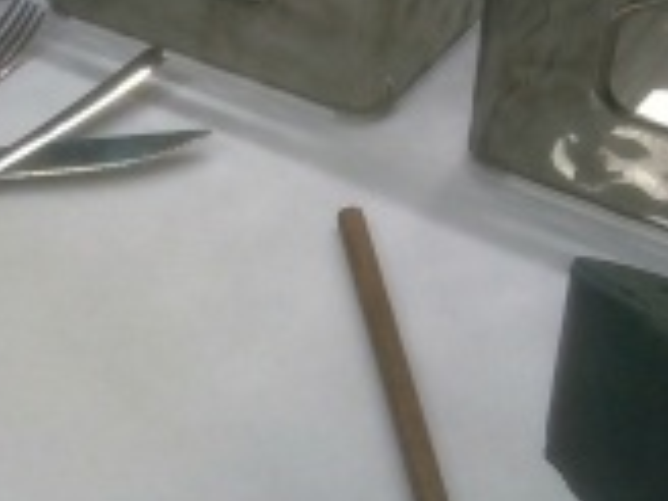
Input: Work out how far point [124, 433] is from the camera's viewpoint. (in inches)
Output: 7.8
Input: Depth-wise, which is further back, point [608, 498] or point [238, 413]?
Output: point [238, 413]
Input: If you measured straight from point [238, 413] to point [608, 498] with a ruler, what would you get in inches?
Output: 4.5
